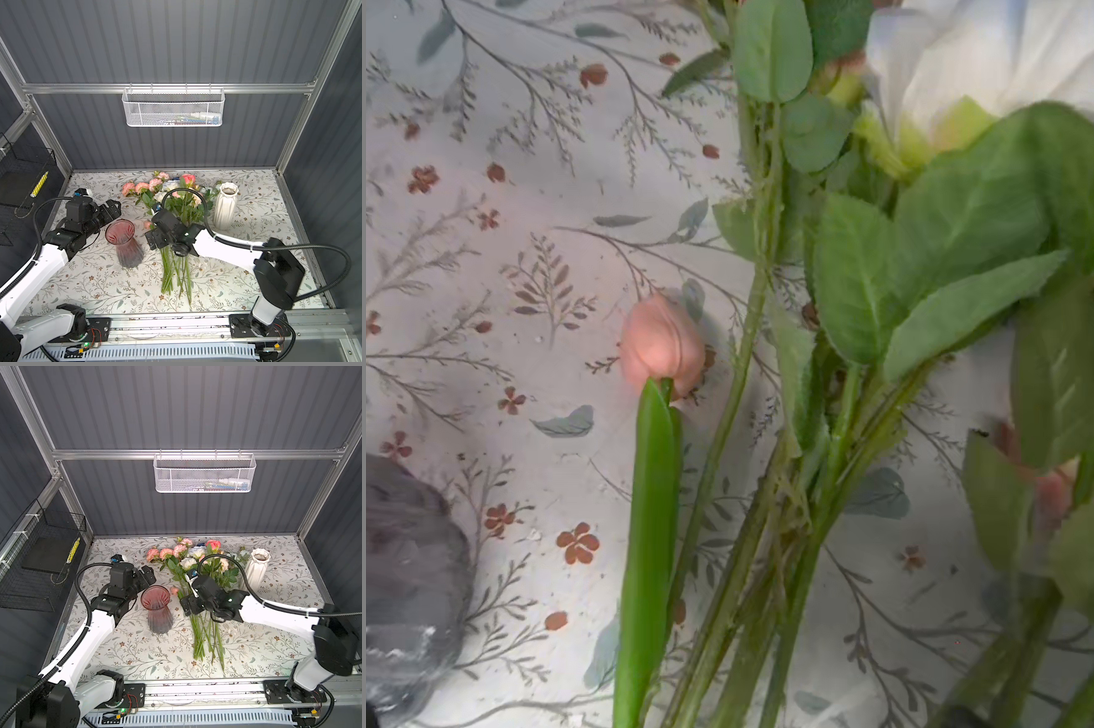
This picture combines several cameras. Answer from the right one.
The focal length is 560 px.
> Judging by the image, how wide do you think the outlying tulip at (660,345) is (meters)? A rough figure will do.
0.04 m
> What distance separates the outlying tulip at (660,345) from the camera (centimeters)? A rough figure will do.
22 cm
